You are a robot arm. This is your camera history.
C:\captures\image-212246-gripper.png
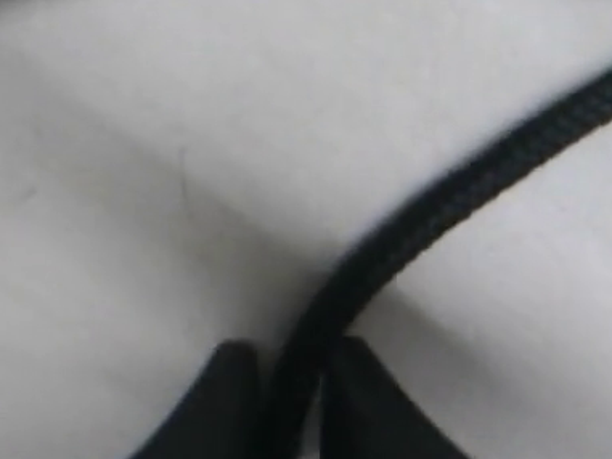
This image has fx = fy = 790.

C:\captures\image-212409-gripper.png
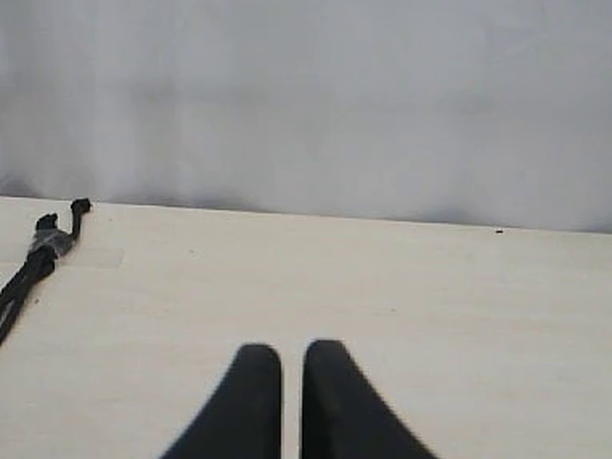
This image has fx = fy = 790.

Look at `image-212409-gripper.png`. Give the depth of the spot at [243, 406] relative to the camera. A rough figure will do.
4 inches.
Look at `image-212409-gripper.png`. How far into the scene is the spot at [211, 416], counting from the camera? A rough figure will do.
4 inches.
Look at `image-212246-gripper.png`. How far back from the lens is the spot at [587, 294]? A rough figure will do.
5 inches.
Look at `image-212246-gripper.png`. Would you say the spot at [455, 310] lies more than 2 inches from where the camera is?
Yes.
